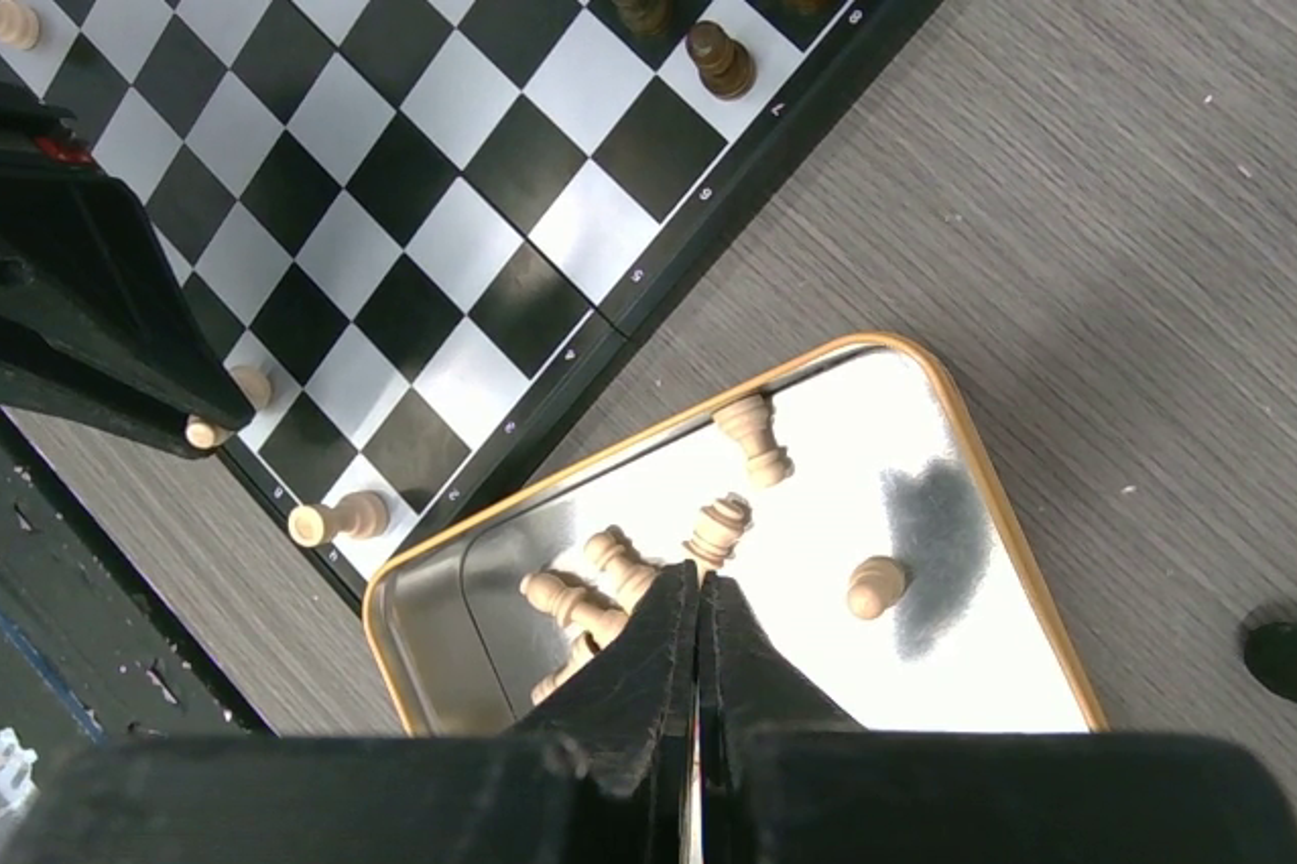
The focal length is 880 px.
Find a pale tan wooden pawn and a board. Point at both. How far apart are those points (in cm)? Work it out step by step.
Pale tan wooden pawn: at (352, 519), depth ≈ 29.2 cm
Board: at (442, 181), depth ≈ 28.5 cm
Offset across the image ≈ 11.5 cm
Depth offset = 29.2 - 28.5 = 0.7 cm
Straight-line distance = √(offset across the image² + depth offset²) = √(11.5² + 0.7²) = 11.5 cm
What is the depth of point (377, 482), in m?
0.30
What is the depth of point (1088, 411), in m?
0.25
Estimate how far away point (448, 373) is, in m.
0.29
